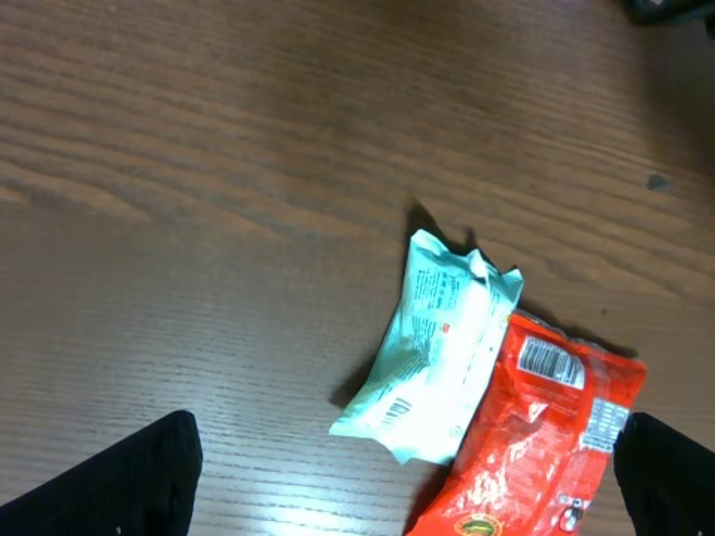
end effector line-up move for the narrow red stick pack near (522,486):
right 2.8 inches and down 6.8 inches
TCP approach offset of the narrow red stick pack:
5.2 inches
